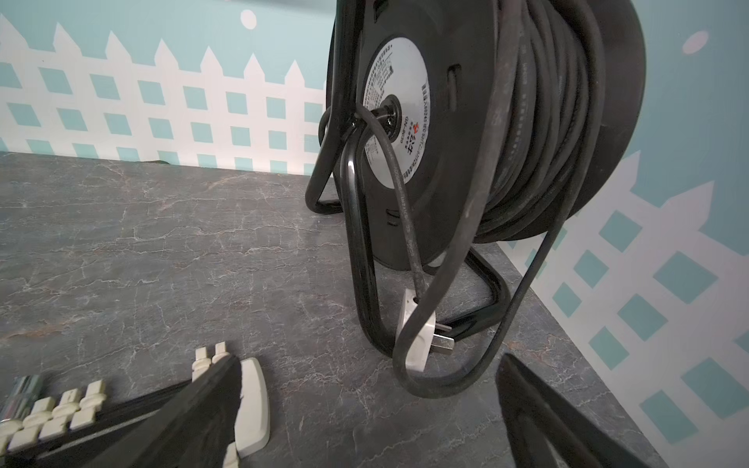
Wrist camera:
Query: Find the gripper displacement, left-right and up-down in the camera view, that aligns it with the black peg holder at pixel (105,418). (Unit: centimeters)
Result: 15.4 cm to the left / 7.3 cm down
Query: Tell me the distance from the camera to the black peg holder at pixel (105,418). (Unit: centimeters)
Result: roughly 15.2 cm
